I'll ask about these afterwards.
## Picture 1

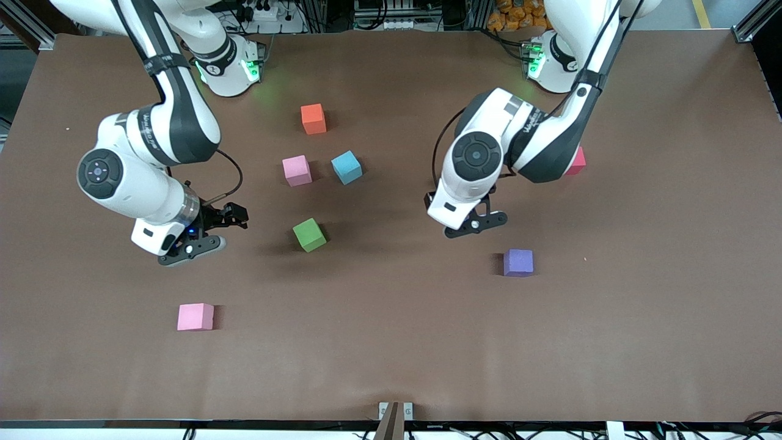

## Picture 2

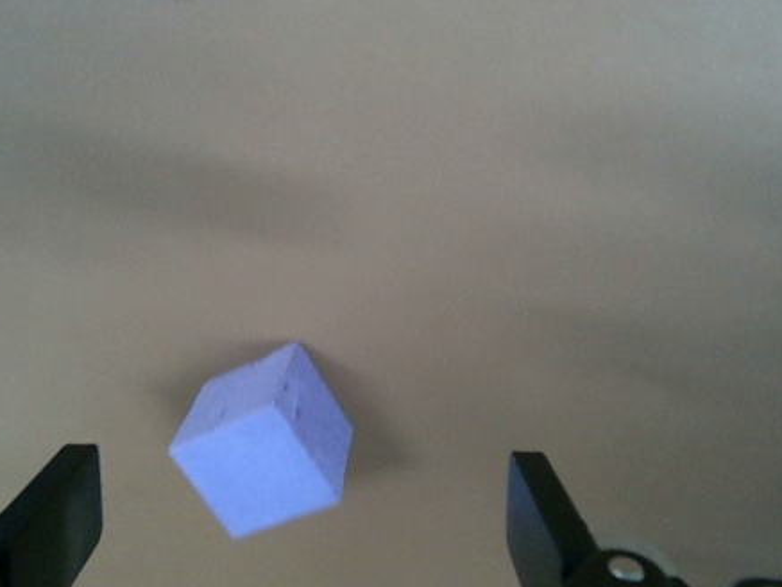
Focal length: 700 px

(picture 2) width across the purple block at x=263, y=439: 0.084 metres.
